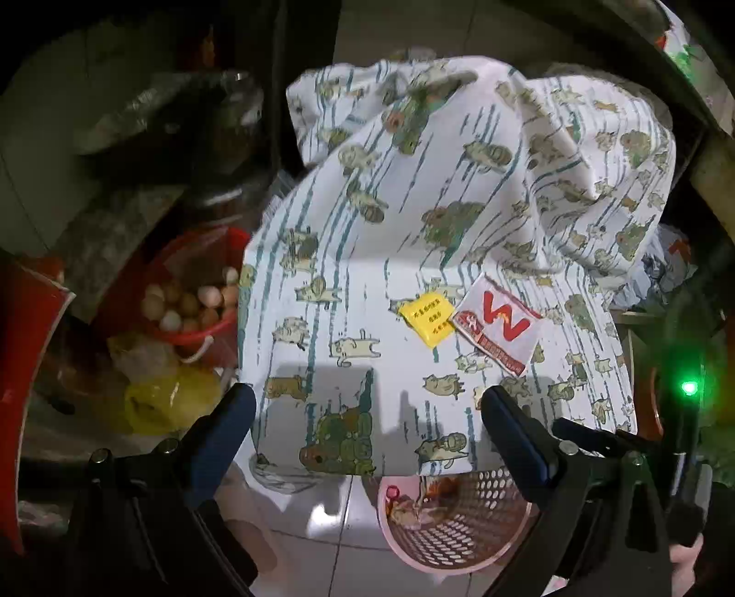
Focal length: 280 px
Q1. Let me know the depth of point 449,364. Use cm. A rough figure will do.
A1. 29 cm

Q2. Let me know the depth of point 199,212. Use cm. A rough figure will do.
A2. 44 cm

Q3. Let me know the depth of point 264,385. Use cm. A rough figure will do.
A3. 25 cm

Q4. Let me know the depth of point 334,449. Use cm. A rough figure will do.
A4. 23 cm

